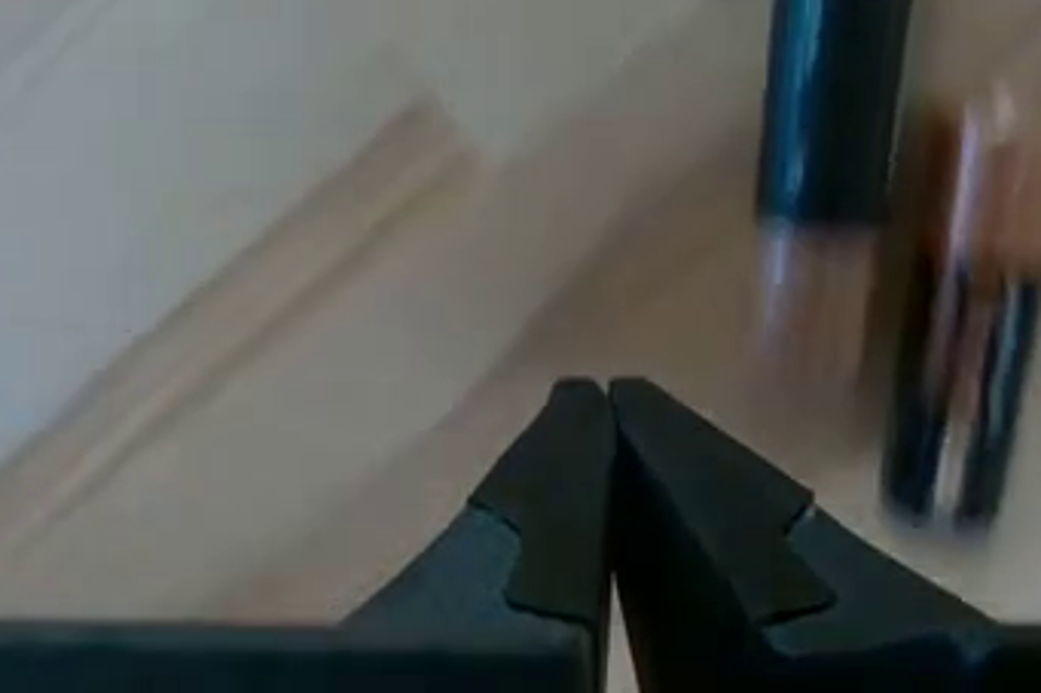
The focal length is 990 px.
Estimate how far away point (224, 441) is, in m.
0.126
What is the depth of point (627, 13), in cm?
10.8
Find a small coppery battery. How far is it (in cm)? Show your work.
Pixel: (999, 157)
Edge pixels: (949, 522), (1007, 89)
Size in the image = √((1007 - 949)² + (522 - 89)²) = 437 px
True size ≈ 5.2 cm
Depth = focal length × true size / size in the image = 990 × 5.2 / 437 = 11.8 cm
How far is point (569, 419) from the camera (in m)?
0.092
